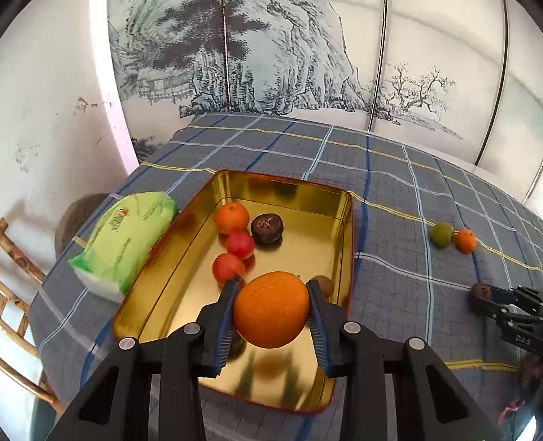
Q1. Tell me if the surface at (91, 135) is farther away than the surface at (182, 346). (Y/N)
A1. Y

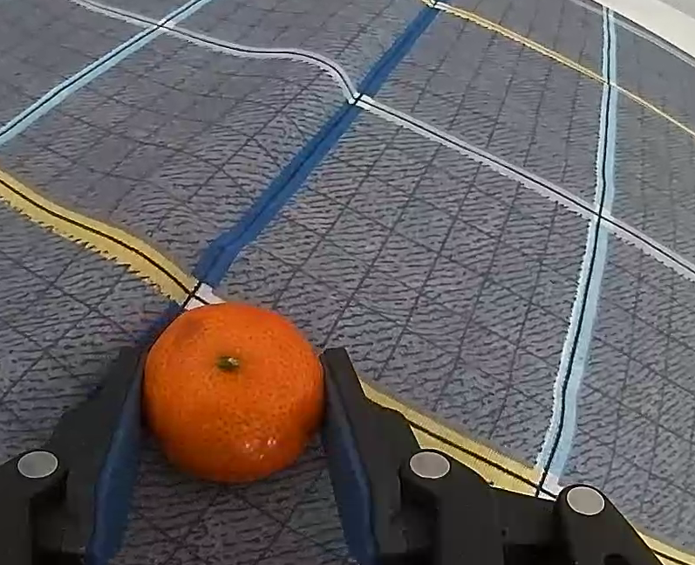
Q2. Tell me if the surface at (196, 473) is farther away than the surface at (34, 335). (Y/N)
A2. N

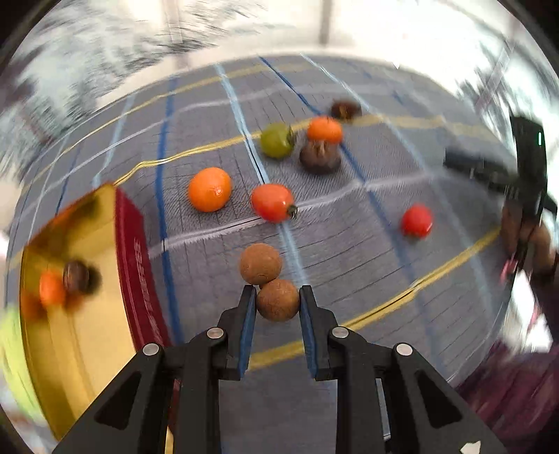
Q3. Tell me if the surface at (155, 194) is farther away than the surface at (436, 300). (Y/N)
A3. Y

